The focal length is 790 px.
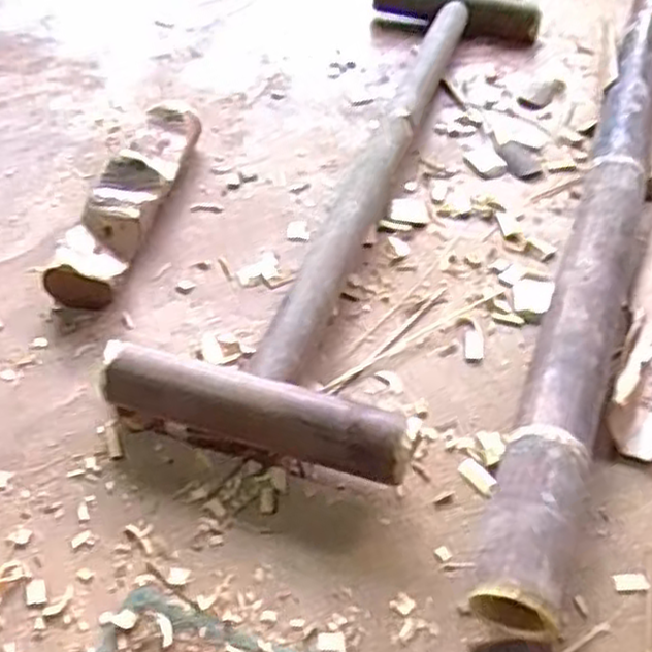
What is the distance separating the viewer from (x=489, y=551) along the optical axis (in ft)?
1.816

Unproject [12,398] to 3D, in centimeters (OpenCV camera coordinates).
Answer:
(-27.3, 6.3, 69.6)

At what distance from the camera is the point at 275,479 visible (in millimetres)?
653

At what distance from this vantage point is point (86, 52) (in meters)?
1.111

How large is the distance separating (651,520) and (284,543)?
29.4cm

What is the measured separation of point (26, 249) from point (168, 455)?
0.304m

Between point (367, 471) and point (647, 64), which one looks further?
point (647, 64)

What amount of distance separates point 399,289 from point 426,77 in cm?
35.6

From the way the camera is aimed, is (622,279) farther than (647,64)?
No

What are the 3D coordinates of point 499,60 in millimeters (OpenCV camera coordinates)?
(246, -376, 1107)

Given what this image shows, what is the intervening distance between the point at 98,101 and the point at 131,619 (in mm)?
677

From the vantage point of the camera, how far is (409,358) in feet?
2.459

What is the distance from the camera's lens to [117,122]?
38.00 inches

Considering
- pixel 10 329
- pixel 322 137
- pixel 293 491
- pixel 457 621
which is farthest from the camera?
pixel 322 137

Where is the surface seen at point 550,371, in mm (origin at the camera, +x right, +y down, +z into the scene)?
(184, 37, 655)

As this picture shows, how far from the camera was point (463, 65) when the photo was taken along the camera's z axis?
1.067m

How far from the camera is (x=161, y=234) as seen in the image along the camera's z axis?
0.831 meters

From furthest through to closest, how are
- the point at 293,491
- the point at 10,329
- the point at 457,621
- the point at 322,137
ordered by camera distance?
the point at 322,137, the point at 10,329, the point at 293,491, the point at 457,621

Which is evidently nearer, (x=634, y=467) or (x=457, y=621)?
(x=457, y=621)

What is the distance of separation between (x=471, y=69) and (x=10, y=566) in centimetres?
83.2

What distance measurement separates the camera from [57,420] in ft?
2.229

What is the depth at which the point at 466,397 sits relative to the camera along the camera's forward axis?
2.364 feet

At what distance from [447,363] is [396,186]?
249 mm
